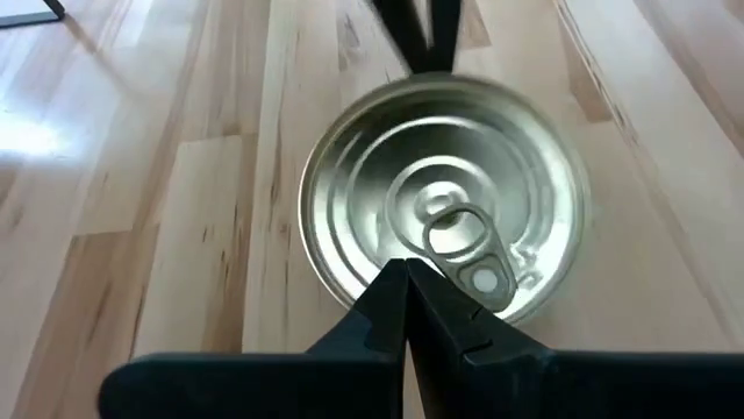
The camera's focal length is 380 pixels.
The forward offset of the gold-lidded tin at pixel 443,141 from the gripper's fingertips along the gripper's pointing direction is 3.4 centimeters.
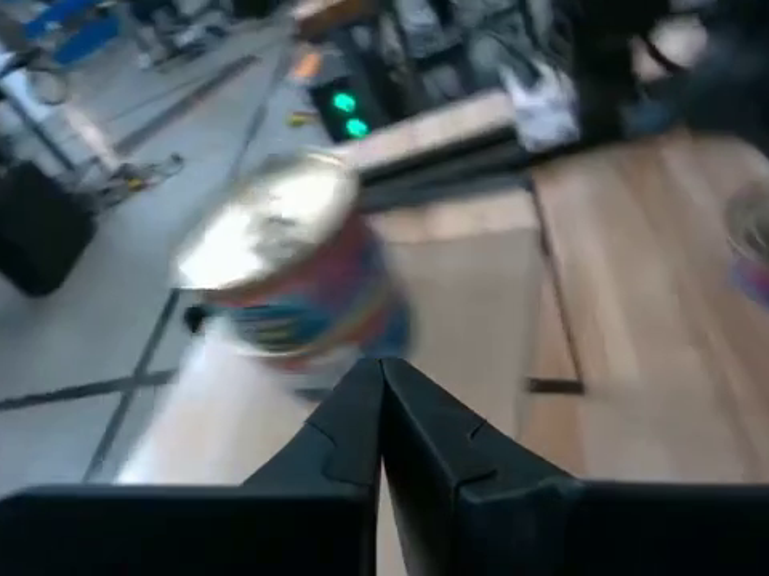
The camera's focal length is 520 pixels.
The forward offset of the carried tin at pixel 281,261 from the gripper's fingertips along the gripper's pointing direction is 8.7 centimeters.
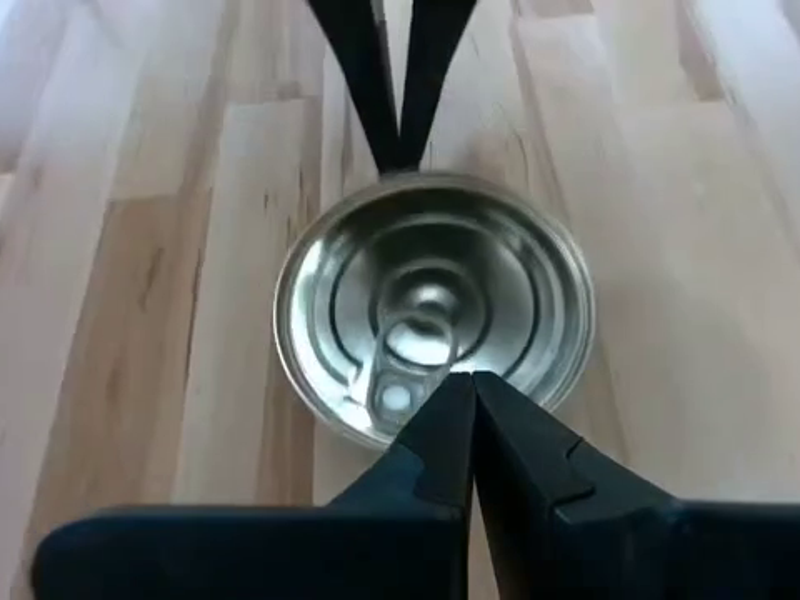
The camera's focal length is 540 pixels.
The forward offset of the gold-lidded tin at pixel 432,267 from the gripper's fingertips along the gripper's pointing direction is 4.6 centimeters.
